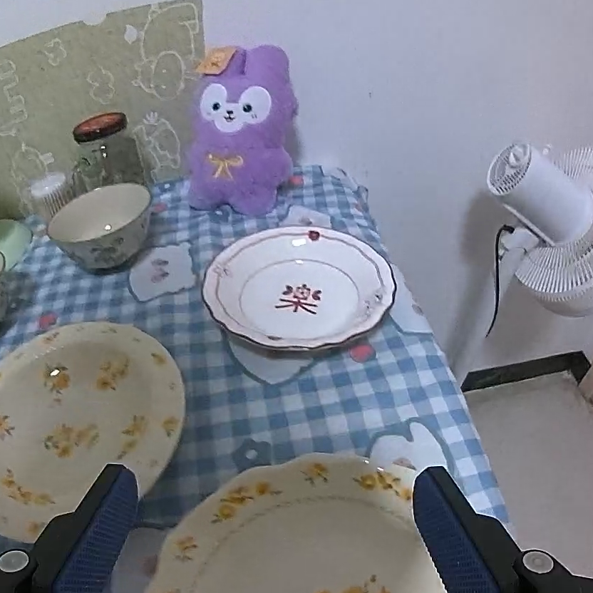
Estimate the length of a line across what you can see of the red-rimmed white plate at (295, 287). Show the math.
Real size ≈ 17.7 cm
Edge pixels: (203, 287), (395, 287)
Size in the image = 395 - 203 = 192 px
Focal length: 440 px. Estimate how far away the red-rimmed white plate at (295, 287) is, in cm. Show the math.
Distance from the camera = focal length × real size / size in the image = 440 × 17.7 / 192 = 40.6 cm
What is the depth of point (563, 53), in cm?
48.2
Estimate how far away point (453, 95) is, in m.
0.554
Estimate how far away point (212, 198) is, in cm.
53.0
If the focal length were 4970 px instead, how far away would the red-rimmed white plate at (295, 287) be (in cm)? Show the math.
Distance from the camera = focal length × real size / size in the image = 4970 × 17.7 / 192 = 458.2 cm
